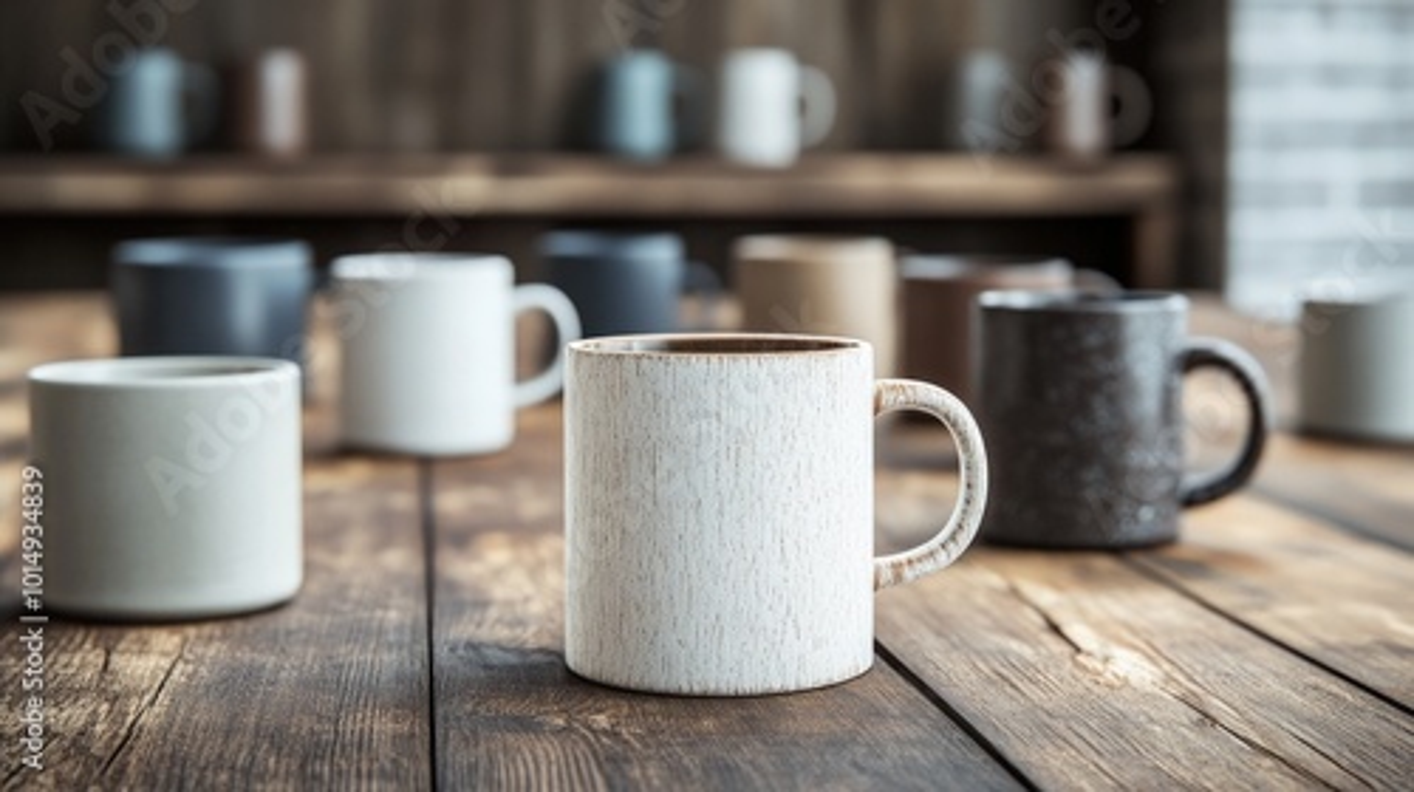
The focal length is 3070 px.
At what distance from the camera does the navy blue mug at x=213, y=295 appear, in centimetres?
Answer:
I'd say 137.5 cm.
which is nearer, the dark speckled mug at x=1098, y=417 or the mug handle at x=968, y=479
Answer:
The mug handle, by the look of it.
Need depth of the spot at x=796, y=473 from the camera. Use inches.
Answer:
33.9 in.
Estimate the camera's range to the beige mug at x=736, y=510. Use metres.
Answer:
0.855 m.
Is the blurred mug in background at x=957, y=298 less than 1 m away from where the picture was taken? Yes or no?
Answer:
No
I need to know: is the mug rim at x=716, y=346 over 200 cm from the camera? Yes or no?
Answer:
No
